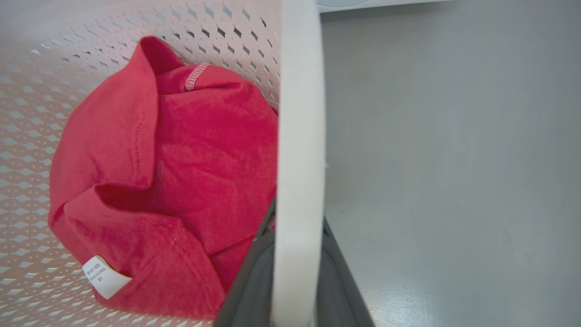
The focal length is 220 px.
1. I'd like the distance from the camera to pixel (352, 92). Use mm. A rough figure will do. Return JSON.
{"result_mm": 212}
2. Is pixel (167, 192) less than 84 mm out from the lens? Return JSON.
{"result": false}
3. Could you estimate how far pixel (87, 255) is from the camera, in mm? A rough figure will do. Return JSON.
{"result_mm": 153}
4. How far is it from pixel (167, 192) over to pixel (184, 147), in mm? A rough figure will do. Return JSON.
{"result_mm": 36}
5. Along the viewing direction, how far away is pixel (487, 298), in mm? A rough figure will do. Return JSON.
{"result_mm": 165}
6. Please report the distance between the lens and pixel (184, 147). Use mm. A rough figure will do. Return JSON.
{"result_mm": 163}
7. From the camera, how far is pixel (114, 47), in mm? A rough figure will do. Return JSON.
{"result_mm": 159}
